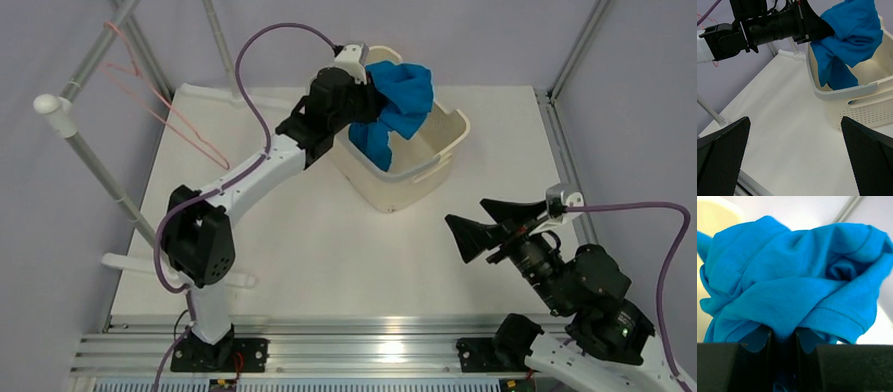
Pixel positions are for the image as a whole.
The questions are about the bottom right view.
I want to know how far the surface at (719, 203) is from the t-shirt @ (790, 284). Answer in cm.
27.0 cm
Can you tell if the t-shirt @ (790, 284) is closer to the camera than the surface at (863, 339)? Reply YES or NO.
YES
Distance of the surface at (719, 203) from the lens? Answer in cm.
27.8 cm, roughly.
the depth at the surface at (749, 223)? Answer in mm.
It's about 134 mm away.
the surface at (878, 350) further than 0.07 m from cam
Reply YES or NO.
NO
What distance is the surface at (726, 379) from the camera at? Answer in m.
Around 0.032 m.
